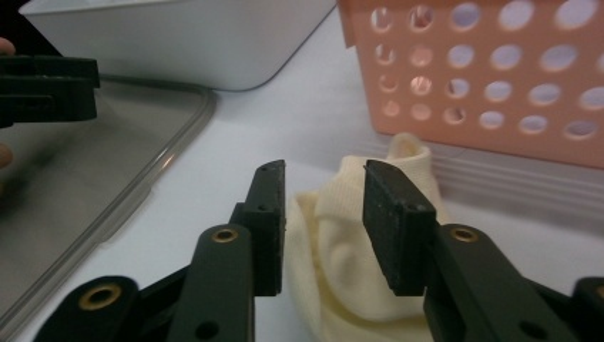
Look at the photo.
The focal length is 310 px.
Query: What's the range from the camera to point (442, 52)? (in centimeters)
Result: About 12 centimeters from the camera.
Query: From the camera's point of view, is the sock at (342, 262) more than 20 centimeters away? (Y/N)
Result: N
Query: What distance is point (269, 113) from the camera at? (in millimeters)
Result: Point (269, 113) sits about 220 millimeters away.
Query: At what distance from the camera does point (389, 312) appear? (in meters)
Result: Roughly 0.09 meters from the viewpoint.
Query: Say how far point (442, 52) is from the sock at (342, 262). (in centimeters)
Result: Approximately 9 centimeters.
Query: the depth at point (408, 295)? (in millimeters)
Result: Somewhere near 76 millimeters.
